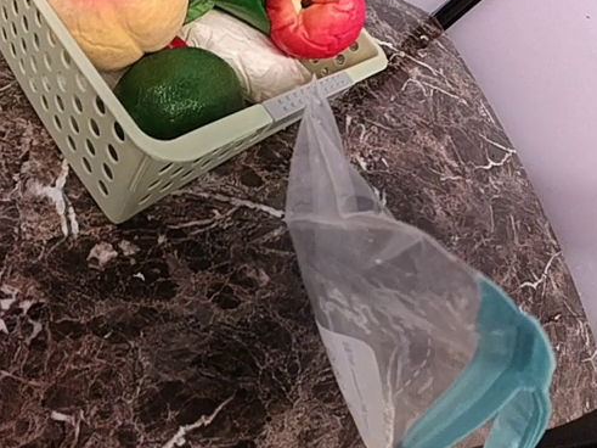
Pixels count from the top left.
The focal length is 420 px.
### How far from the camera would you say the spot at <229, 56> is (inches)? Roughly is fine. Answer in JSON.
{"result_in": 10}

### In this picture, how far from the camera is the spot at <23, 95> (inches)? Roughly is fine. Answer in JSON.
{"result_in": 8}

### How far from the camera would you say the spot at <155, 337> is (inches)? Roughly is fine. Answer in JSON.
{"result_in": 8}

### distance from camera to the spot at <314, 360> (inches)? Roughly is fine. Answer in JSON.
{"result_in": 9}

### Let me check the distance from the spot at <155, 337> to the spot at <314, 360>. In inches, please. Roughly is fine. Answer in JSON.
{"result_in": 4}

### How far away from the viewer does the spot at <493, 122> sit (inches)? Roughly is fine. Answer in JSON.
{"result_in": 23}

